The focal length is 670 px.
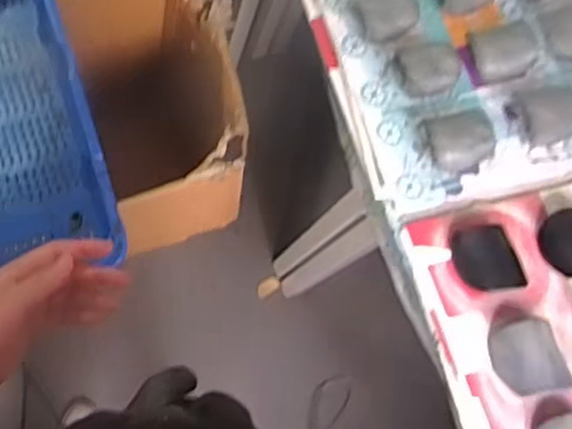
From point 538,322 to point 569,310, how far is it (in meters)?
0.06

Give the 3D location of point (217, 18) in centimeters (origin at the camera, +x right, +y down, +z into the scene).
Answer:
(-13.9, -37.6, 128.6)

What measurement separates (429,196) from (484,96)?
0.20 metres

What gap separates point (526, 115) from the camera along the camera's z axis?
1.13 meters

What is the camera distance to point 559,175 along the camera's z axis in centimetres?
113.2

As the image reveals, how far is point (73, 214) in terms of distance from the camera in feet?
3.57

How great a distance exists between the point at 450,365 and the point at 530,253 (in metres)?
0.20

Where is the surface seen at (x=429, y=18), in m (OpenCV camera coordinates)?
(0.207, -0.310, 1.153)

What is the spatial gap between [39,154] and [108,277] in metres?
0.64

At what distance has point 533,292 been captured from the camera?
3.491 ft

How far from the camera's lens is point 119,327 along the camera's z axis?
1654mm

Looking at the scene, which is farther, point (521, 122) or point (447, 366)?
point (521, 122)

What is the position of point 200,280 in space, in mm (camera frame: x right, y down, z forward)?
(-238, 178, 1787)

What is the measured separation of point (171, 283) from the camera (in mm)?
1741

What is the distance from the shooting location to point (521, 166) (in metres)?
1.14

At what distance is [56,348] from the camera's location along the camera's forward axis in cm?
166.0

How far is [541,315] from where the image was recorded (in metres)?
1.06

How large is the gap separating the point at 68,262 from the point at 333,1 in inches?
30.29

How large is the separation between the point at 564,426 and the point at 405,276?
0.27m
